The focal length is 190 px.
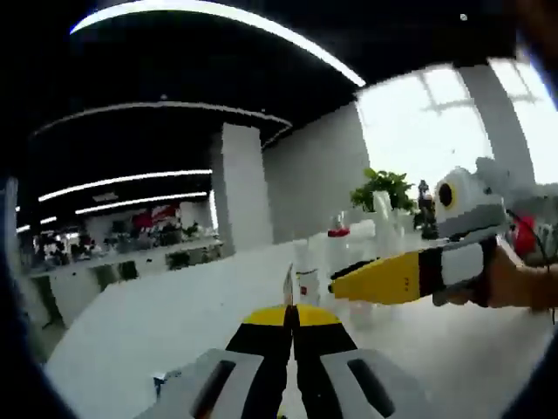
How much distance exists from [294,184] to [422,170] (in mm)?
2093

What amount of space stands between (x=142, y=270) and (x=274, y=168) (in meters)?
2.880

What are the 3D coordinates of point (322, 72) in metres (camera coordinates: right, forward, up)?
(0.468, 1.917, 2.049)

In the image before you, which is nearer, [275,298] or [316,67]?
[275,298]

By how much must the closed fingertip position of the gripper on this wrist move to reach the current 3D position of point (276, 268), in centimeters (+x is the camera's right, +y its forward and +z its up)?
(-3.8, 50.3, -11.7)

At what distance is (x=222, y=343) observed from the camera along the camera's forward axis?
232 mm

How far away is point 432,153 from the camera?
154.2 centimetres

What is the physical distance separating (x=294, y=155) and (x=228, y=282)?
2896mm

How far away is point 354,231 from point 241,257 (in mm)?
673

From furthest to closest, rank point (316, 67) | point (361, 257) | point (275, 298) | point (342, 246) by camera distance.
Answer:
point (316, 67)
point (361, 257)
point (275, 298)
point (342, 246)

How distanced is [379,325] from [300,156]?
10.010ft

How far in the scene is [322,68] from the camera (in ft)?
6.056

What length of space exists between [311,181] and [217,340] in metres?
2.810

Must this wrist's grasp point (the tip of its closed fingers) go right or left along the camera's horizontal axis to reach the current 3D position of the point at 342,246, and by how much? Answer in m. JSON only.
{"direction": "right", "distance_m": 0.103}

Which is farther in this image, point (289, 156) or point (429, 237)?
point (289, 156)

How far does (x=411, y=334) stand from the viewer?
0.163 meters

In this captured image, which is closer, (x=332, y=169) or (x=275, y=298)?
(x=275, y=298)

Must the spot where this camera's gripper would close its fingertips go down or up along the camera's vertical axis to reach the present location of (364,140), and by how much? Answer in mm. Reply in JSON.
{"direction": "up", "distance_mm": 1114}

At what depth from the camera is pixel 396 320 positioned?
8.05 inches

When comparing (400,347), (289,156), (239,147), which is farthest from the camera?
(289,156)

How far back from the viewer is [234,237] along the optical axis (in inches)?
100.06

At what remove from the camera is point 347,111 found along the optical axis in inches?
88.17

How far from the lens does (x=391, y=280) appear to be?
115mm

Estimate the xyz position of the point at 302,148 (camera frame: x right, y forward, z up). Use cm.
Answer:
(23.2, 294.8, 120.1)

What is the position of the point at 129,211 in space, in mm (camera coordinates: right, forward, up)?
(-4158, 3491, 222)

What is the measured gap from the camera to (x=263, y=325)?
84 mm

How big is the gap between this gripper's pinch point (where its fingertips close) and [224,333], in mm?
227
